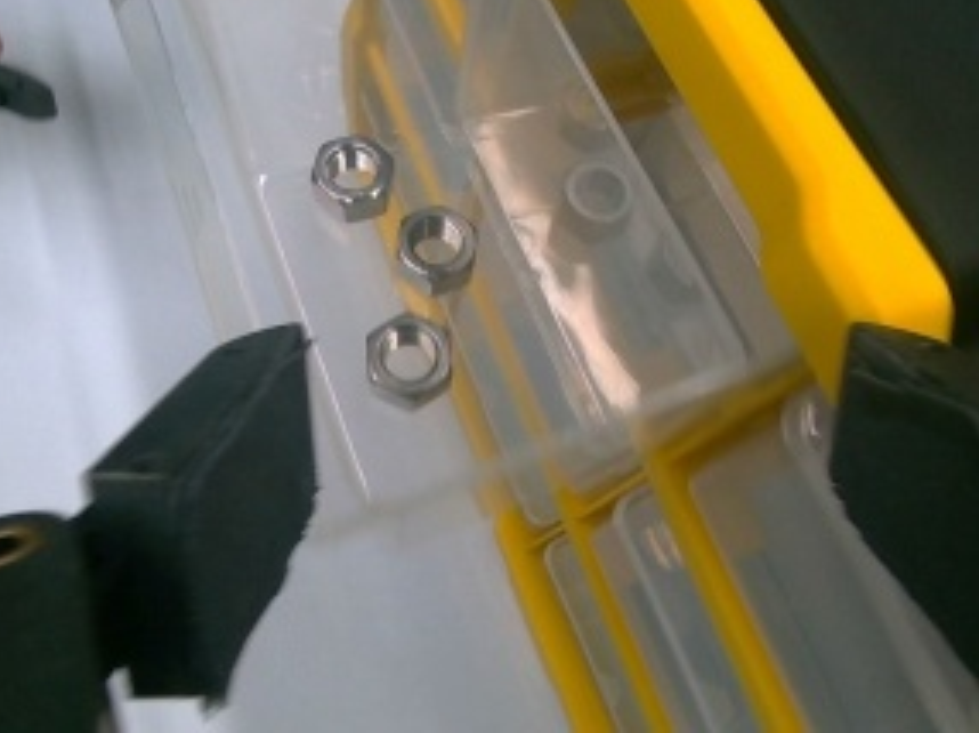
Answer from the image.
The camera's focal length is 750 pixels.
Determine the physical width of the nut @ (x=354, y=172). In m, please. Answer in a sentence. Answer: The width across the nut @ (x=354, y=172) works out to 0.021 m.
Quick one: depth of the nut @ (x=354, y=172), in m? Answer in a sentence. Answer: The camera is separated from the nut @ (x=354, y=172) by 0.204 m.
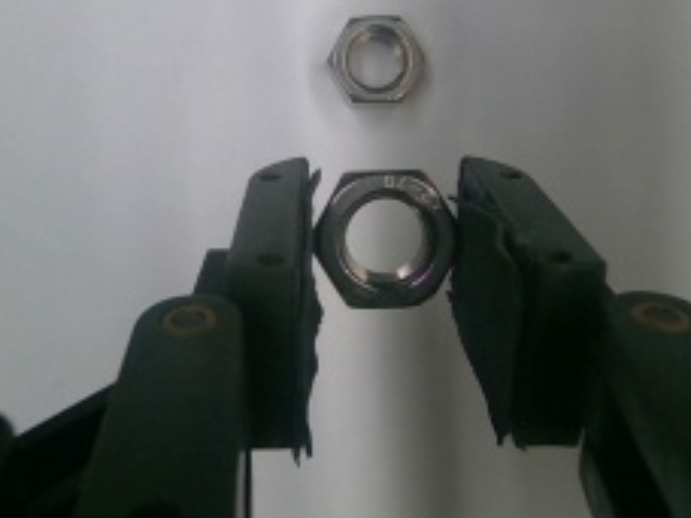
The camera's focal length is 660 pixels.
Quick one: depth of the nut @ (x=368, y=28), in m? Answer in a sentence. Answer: The camera is separated from the nut @ (x=368, y=28) by 0.159 m.
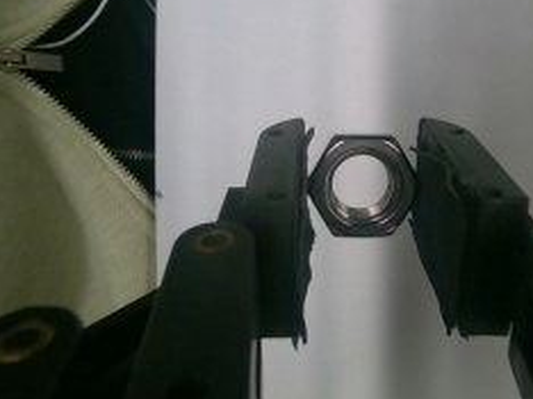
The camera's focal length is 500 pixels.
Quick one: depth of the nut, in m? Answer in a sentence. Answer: The camera is separated from the nut by 0.092 m.
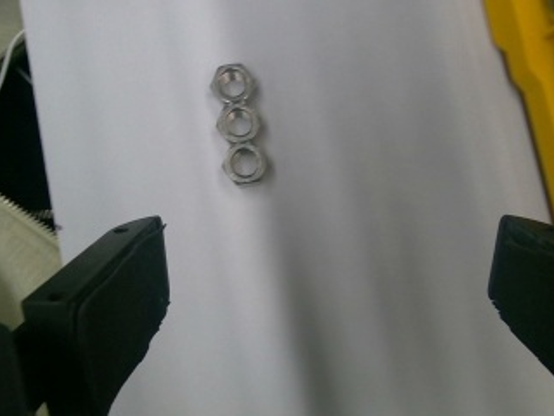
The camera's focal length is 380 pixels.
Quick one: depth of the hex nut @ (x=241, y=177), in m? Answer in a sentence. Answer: The camera is separated from the hex nut @ (x=241, y=177) by 0.197 m.
